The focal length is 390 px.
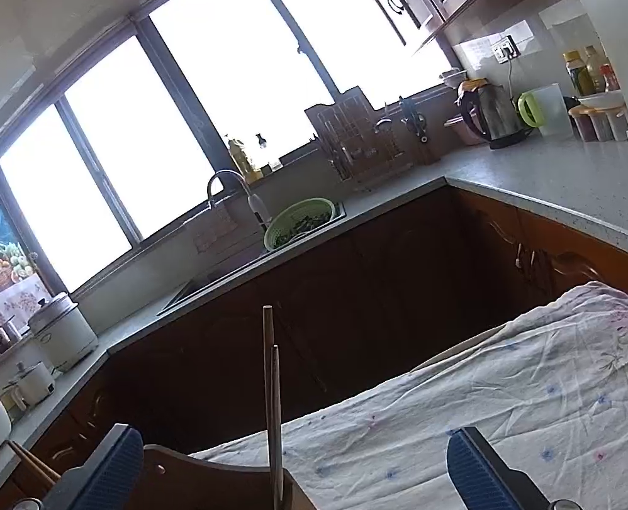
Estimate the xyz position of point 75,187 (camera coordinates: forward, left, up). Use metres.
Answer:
(1.988, 1.402, 0.462)

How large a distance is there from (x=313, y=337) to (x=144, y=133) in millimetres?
1464

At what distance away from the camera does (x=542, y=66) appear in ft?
3.58

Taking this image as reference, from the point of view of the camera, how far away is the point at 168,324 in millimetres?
1348

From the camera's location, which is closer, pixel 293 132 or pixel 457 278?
pixel 457 278

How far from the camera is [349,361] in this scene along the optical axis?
1.38 m

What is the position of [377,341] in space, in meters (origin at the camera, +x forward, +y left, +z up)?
(1.357, -0.229, -0.307)

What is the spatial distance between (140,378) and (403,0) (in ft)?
6.10

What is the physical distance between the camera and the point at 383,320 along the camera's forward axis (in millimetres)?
1332

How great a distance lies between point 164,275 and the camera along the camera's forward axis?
6.266ft

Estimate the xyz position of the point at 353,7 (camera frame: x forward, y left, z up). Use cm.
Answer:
(172.8, -21.9, 130.9)

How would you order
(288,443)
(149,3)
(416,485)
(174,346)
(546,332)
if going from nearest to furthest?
(416,485), (546,332), (288,443), (174,346), (149,3)

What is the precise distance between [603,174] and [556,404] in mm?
522

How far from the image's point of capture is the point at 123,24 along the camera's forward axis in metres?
1.71

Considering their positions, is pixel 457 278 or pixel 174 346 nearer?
pixel 457 278

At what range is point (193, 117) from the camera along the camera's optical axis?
1895 mm

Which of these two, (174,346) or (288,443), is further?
(174,346)

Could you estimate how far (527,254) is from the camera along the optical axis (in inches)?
31.14

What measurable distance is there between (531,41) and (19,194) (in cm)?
283.6

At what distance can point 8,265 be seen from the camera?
1789 mm

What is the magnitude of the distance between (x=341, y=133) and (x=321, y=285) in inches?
26.25

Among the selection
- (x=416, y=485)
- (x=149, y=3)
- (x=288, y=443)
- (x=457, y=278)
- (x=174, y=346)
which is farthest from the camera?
(x=149, y=3)

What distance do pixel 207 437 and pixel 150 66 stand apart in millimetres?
1930
